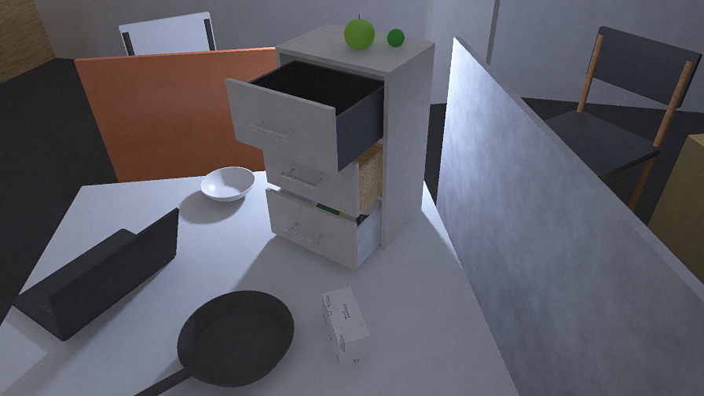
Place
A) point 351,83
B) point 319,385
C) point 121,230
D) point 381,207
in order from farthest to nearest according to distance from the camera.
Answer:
point 121,230 > point 381,207 > point 351,83 > point 319,385

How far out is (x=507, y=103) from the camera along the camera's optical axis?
1.081 metres

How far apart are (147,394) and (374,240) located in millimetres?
611

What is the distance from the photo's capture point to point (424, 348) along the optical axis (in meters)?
1.010

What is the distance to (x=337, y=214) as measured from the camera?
1.321 meters

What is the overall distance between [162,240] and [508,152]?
2.746ft

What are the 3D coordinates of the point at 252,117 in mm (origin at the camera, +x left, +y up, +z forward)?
(209, 169, 1004)

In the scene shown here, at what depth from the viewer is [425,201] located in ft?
4.687

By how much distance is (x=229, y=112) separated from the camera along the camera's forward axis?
174.8 centimetres

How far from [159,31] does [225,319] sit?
171.7cm

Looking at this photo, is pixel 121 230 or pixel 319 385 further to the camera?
pixel 121 230

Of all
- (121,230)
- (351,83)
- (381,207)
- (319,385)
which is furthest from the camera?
(121,230)

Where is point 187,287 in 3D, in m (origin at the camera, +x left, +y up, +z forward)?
(0.400, -0.219, 1.164)

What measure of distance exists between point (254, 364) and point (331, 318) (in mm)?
184

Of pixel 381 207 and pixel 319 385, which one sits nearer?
pixel 319 385

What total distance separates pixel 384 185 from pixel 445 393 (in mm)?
470

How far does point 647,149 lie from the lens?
6.451ft

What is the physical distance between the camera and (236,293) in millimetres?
1089

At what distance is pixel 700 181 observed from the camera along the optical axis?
1632mm

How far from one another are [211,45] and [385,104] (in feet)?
5.574

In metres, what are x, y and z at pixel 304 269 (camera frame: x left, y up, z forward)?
(0.120, -0.181, 1.206)

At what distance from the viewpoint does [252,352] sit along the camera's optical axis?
3.300 ft
